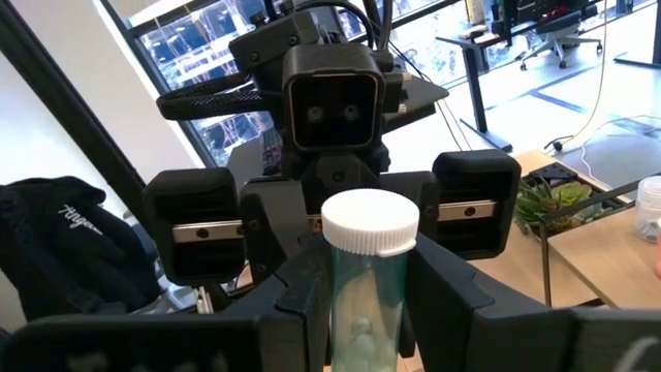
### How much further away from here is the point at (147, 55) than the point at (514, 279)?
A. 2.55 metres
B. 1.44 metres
A

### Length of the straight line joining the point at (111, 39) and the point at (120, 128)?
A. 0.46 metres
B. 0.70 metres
B

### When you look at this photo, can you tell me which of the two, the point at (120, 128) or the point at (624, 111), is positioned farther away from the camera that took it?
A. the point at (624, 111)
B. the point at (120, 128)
B

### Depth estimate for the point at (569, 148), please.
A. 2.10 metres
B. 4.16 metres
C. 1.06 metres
A

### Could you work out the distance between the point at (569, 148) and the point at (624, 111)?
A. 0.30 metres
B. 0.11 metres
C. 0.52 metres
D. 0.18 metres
C

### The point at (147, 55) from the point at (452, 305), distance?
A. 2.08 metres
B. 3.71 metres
B

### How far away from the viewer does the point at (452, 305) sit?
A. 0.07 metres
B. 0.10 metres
A

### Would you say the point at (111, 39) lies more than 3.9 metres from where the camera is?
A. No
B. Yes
A

